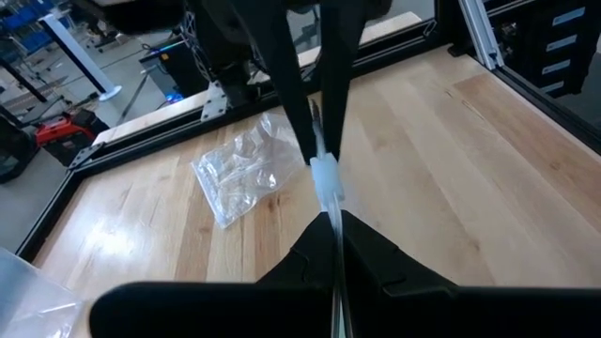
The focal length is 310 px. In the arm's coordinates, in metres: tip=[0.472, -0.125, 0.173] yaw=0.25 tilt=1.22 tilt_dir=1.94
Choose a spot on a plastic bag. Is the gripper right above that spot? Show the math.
Plastic bag: at (242, 170)
Going straight down, the gripper lands at: (330, 224)
Gap right in the picture ≈ -0.157 m
Gap up in the picture ≈ 0.263 m
Picture right, in the arm's axes = (cos(yaw), sin(yaw)) = (cos(0.25), sin(0.25)) = (0.969, 0.247)
Picture up, in the arm's axes = (-sin(yaw), cos(yaw)) = (-0.247, 0.969)
Move = gap right × picture right + gap up × picture up = -0.157 × (0.969, 0.247) + 0.263 × (-0.247, 0.969) = (-0.217, 0.216) m
Goal = tip + move = (0.472, -0.125) + (-0.217, 0.216) = (0.255, 0.091) m
Length of the move = √((-0.217)² + 0.216²) = 0.306 m
Lined up (within 0.02 m)? 0.306 ≥ 0.02, so no
